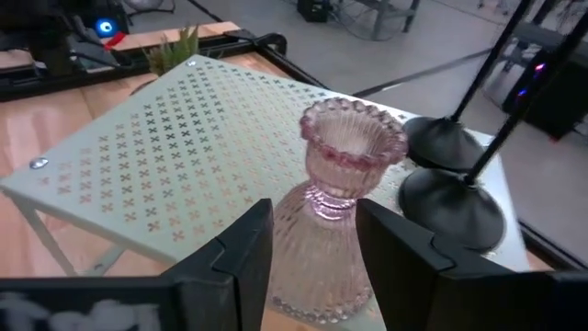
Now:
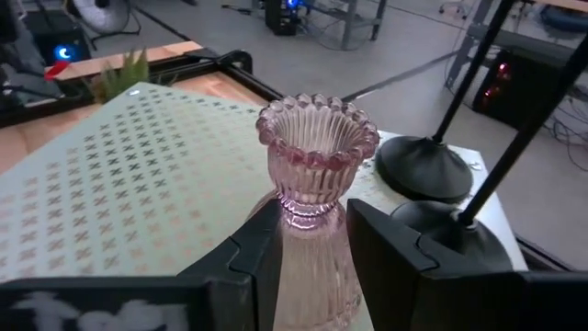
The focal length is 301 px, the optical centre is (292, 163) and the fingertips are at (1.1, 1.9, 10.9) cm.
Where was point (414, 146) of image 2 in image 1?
[433, 124]
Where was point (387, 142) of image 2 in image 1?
[410, 120]
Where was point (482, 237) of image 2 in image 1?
[483, 197]
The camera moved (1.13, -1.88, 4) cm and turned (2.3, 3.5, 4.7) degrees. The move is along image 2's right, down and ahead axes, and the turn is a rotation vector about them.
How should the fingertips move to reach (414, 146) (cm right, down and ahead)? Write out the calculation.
Same point in image 1: (433, 124)
Lens distortion: small
Without the rotation = (433, 124) rotated by (-2.3, -3.5, -4.7) degrees = (408, 127)
Disparity in y = 127 − 146 = -19 px
Pixels from centre = 127 − 163 = -36 px
Depth = (focal length × move down − pixels from centre × move ahead) / disparity = (301 × (-1.88) − (-36) × 4) / (-19) = (-565.88 − (-144)) / (-19) = -421.88 / (-19) = 22.2 cm
Right of the camera = (x − centre x) × depth / focal length = (414 − 292) × 22.2 / 301 = 9.0 cm
Down from the camera = (y − centre y) × depth / focal length = (146 − 163) × 22.2 / 301 = -1.3 cm
From the fingertips = (right, down, depth) − fingertips = (9.0, -1.3, 22.2) − (1.1, 1.9, 10.9) = (7.9, -3.2, 11.3) cm
Is that point where the fingertips would close? no
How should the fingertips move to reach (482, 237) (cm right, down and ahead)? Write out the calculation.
Same point in image 1: (483, 197)
Lens distortion: small
Without the rotation = (483, 197) rotated by (-2.3, -3.5, -4.7) degrees = (461, 193)
Disparity in y = 193 − 237 = -44 px
Pixels from centre = 193 − 163 = 30 px
Depth = (focal length × move down − pixels from centre × move ahead) / disparity = (301 × (-1.88) − 30 × 4) / (-44) = (-565.88 − 120) / (-44) = -685.88 / (-44) = 15.6 cm
Right of the camera ≈ 10.0 cm
Down from the camera ≈ 3.9 cm
From the fingertips = (right, down, depth) − fingertips = (10.0, 3.9, 15.6) − (1.1, 1.9, 10.9) = (8.9, 2.0, 4.7) cm
Is that point where the fingertips would close? no
